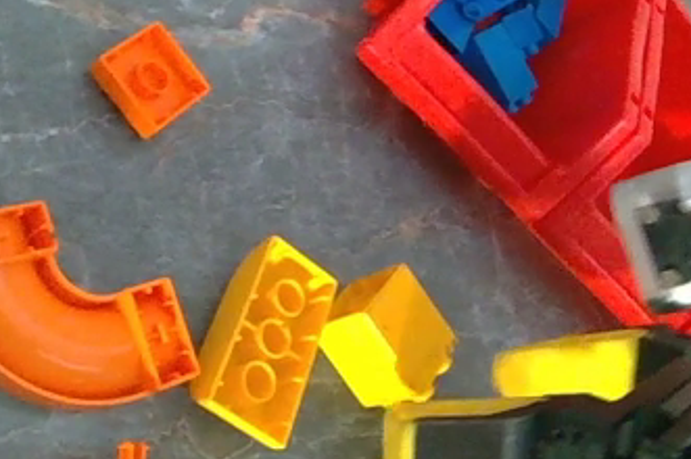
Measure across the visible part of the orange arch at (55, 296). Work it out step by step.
True size ≈ 5.9 cm
Opposite edges: (36, 202), (77, 405)
Apparent size = √((77 − 36)² + (405 − 202)²) = 207 px
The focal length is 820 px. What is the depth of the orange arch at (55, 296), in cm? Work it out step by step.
Depth = focal length × true size / apparent size = 820 × 5.9 / 207 = 23.4 cm
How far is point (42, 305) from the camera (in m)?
0.23
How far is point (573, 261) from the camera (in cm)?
39.7
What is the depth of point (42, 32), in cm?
28.1
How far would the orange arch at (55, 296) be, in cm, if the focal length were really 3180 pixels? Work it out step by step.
Depth = focal length × true size / apparent size = 3180 × 5.9 / 207 = 90.6 cm
